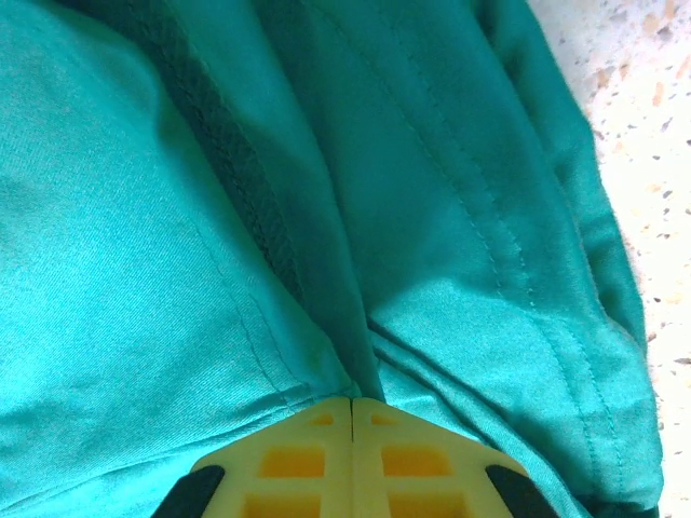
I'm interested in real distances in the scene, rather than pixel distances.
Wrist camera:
How far are the spot at pixel (116,57) and the spot at pixel (107,478) from each other? roughly 5.2 inches
Guess how far the spot at pixel (491,397) is from the lens. It's 4.5 inches away.
How far is the spot at pixel (84,417) from where the picture was taken? Looks like 4.8 inches.
Is the spot at pixel (106,185) at a shallower depth than the spot at pixel (107,478)? Yep
Range to the spot at pixel (83,282)? The camera is 3.9 inches from the spot at pixel (83,282).
